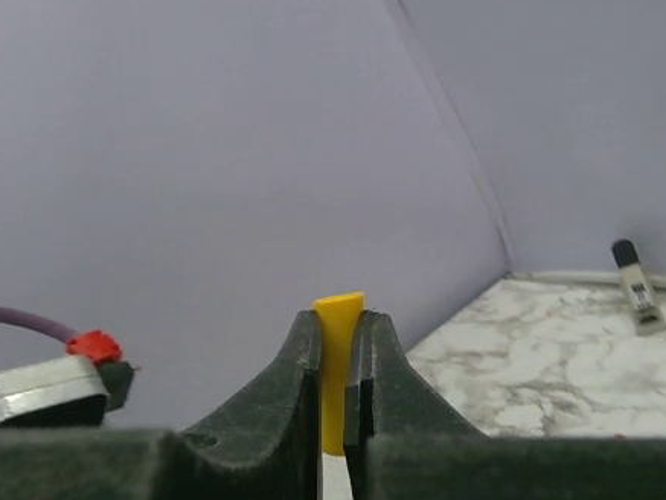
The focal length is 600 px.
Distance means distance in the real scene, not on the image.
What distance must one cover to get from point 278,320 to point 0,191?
1.165 ft

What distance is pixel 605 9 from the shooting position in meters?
0.624

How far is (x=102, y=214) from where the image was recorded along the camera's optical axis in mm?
705

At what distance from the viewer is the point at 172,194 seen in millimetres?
740

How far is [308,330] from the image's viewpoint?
0.126 m

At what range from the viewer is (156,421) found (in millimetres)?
742

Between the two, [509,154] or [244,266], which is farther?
[509,154]

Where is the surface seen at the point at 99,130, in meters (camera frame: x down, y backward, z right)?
(-0.136, -0.700, -0.265)

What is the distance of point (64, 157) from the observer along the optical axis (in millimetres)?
685

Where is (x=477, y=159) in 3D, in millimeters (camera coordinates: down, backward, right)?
(-142, -927, 227)

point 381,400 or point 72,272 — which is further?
point 72,272

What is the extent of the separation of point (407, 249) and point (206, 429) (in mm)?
830

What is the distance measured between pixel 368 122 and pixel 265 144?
16.0 cm

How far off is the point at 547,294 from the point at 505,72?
1.033 feet

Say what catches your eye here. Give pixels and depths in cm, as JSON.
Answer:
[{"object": "yellow cap", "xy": [339, 355], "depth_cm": 12.4}]

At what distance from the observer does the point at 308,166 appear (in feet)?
2.693

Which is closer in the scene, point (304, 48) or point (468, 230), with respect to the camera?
point (304, 48)

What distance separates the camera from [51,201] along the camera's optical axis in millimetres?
680
